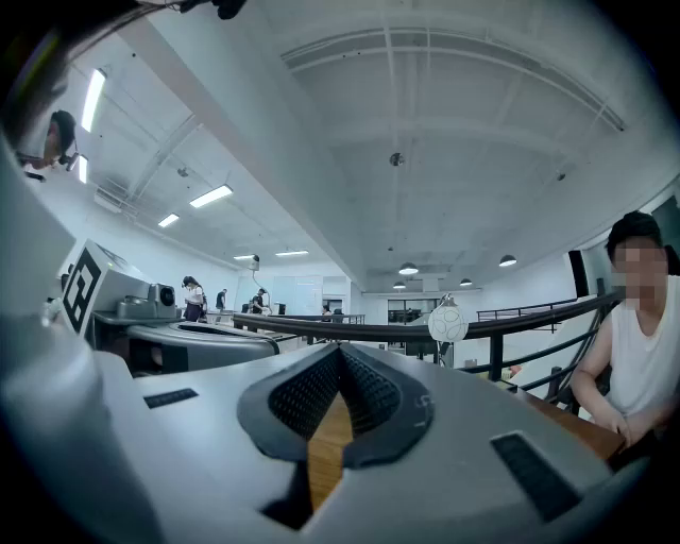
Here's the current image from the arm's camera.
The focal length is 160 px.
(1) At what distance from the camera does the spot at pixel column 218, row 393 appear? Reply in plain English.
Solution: The spot at pixel column 218, row 393 has a depth from the camera of 1.6 in.
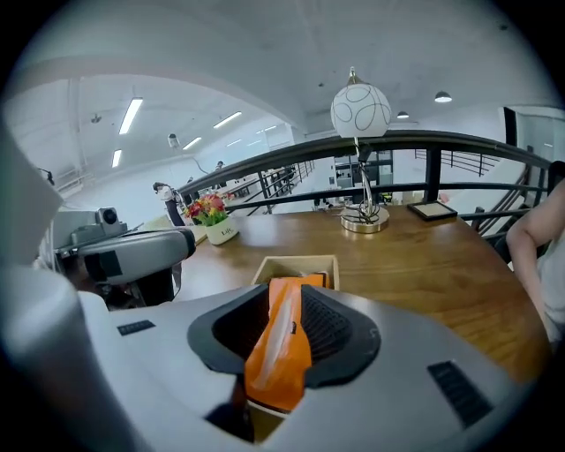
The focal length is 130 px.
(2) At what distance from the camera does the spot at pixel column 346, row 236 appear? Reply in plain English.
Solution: The spot at pixel column 346, row 236 has a depth from the camera of 13.3 in.
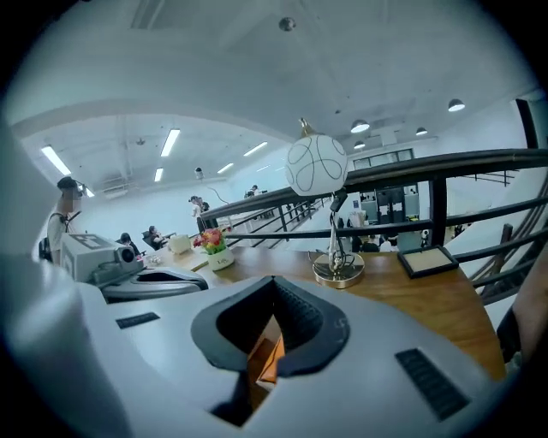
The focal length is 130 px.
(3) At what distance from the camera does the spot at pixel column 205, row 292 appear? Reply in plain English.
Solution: The spot at pixel column 205, row 292 has a depth from the camera of 2.7 in.
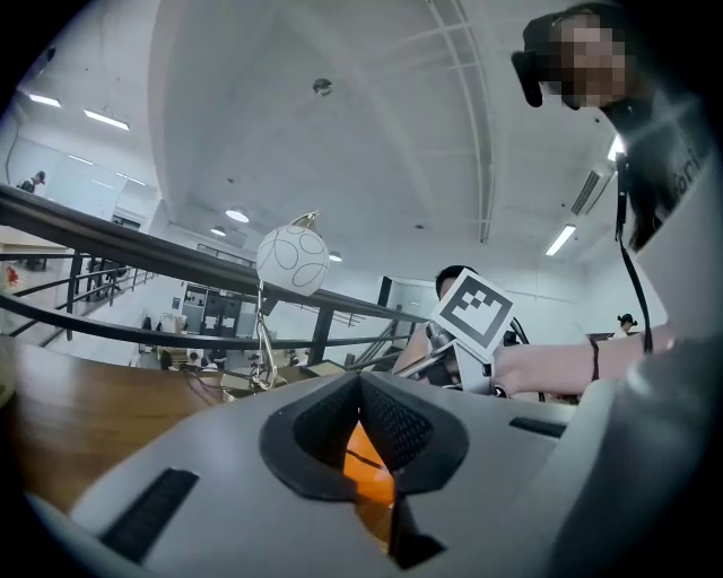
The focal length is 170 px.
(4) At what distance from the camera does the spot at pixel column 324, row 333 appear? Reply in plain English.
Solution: The spot at pixel column 324, row 333 has a depth from the camera of 29.2 in.
